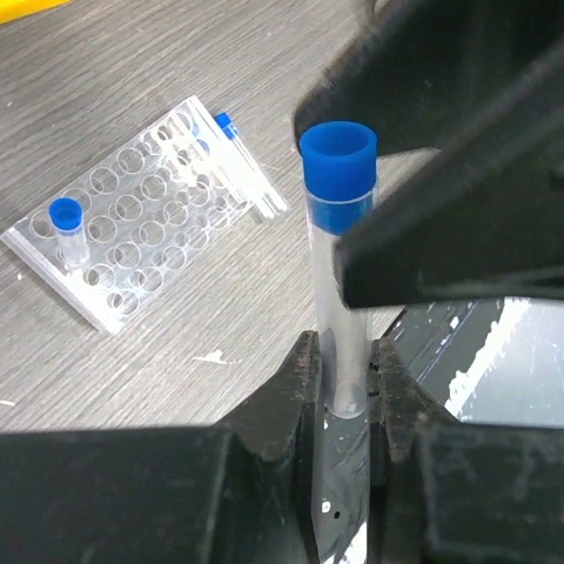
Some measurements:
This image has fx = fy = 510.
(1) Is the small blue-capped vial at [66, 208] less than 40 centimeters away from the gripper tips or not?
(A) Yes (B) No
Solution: A
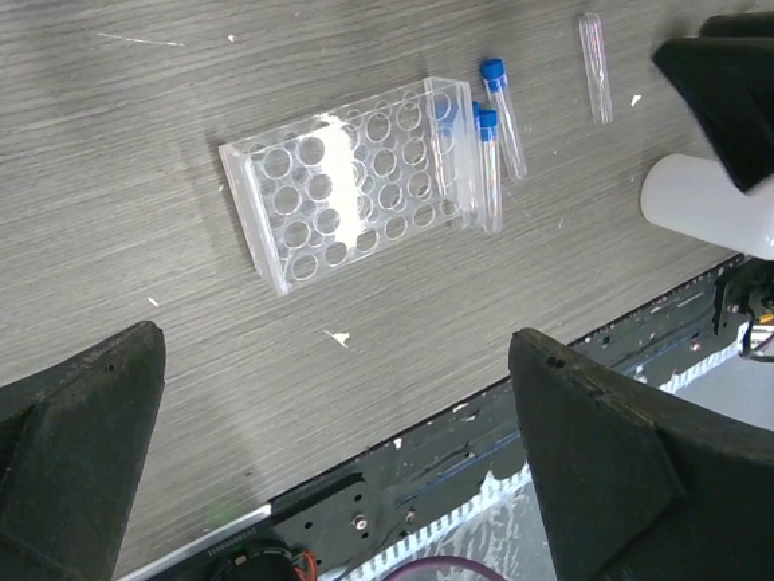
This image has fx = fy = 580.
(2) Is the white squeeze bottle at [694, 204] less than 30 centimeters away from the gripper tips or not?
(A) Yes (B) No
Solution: B
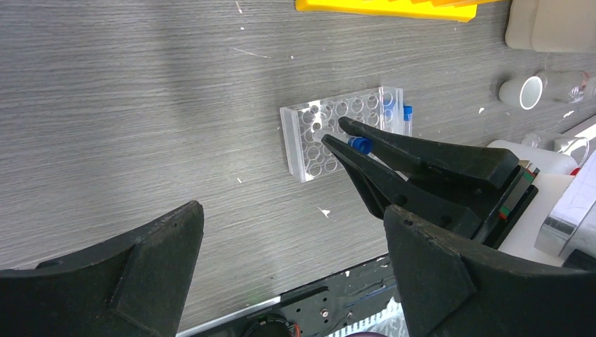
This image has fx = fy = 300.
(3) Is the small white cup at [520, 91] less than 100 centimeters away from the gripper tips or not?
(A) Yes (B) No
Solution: A
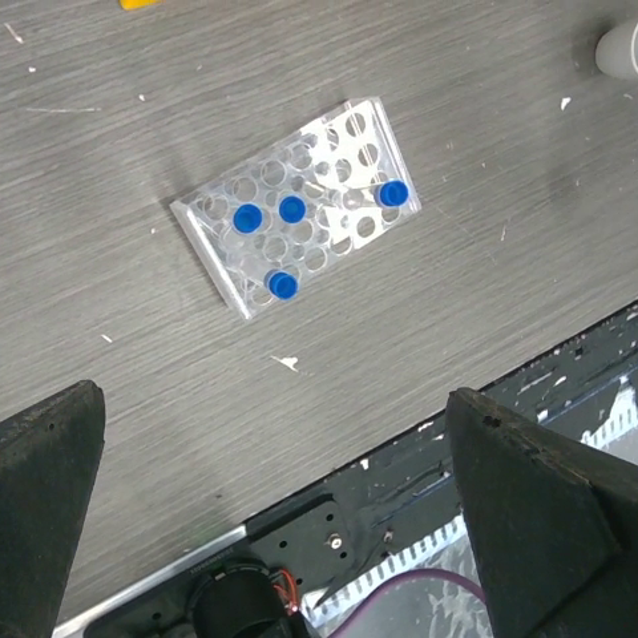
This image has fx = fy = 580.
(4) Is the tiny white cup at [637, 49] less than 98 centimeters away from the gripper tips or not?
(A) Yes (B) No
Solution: A
